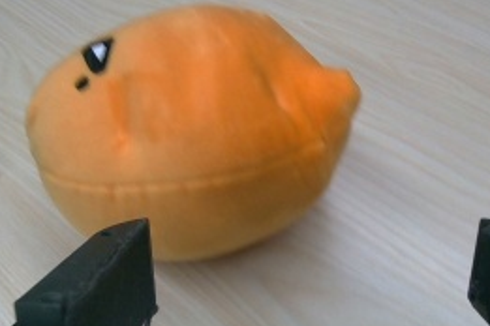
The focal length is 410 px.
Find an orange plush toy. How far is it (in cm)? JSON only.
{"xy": [188, 120], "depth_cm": 14.6}
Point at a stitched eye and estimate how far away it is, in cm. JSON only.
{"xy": [96, 53], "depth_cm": 16.0}
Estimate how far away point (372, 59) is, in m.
0.30
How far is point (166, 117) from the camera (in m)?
0.15
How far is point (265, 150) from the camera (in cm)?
15.4
